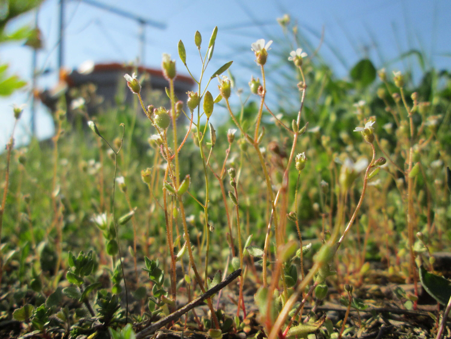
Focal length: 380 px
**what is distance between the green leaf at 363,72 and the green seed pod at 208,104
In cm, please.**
19.0 cm

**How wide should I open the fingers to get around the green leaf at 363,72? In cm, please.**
1.7 cm

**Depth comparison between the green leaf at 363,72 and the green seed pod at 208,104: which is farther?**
The green leaf

